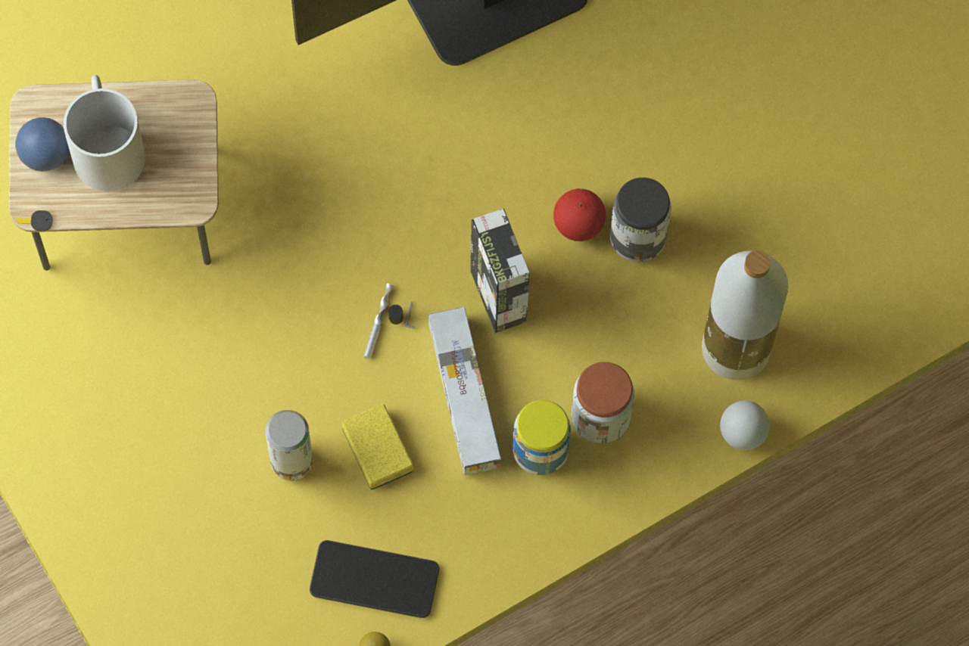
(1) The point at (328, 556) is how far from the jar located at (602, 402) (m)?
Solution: Roughly 0.39 meters in a straight line.
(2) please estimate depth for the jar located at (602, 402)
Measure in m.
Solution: The camera is 4.11 meters from the jar located at (602, 402).
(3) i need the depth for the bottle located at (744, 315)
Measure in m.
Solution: I'd estimate 4.02 meters.
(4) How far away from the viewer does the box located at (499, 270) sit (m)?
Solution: Roughly 4.09 meters.
